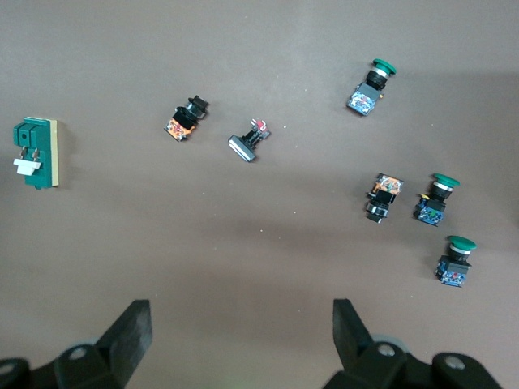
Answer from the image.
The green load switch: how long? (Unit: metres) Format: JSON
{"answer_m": 0.124}
